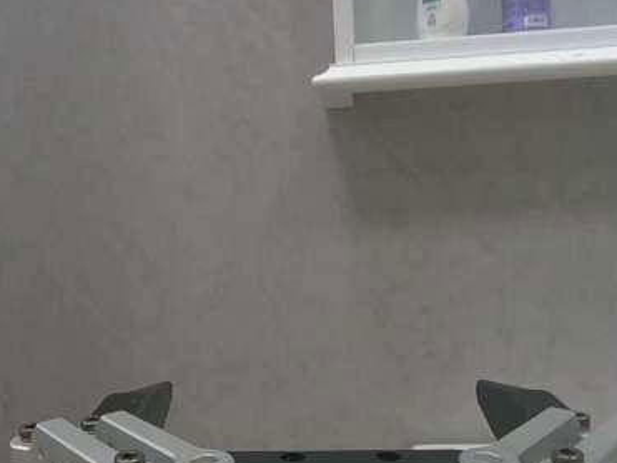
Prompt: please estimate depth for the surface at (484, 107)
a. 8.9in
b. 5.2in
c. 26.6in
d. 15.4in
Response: c

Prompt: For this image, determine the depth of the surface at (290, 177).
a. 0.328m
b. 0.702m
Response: b

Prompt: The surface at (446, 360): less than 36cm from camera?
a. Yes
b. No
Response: b

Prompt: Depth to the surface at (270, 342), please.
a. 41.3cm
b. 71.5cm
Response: b

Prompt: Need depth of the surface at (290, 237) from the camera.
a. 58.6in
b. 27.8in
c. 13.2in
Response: b

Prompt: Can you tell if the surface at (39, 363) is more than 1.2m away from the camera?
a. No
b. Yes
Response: a

